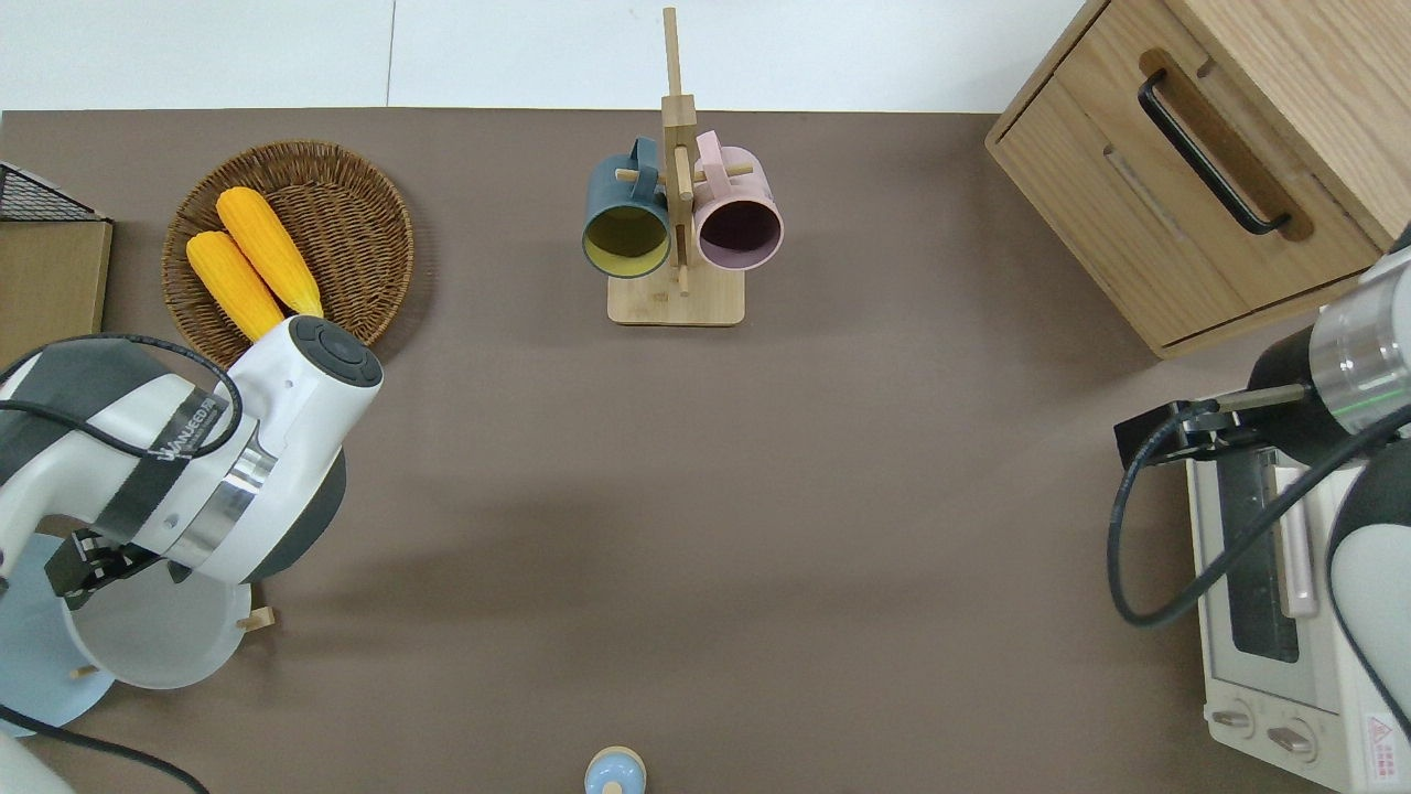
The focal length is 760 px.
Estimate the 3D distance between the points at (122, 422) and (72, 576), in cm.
24.6
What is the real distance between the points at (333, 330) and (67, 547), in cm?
27.0
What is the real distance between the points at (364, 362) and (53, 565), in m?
0.302
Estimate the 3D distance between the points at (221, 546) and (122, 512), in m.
0.052
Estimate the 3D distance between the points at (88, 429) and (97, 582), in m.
0.275
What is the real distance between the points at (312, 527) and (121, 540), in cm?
22.8
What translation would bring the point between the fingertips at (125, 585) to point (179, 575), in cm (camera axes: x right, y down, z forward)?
2.7, -0.2, 2.9
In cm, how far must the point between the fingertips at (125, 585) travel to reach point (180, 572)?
4.0
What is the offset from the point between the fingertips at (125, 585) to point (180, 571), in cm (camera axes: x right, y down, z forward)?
2.8, -0.5, 2.8
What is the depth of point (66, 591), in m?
0.582
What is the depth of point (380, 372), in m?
0.539
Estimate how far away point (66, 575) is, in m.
0.570
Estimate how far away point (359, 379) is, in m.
0.516
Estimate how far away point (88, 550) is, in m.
0.563
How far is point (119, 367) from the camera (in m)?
0.425
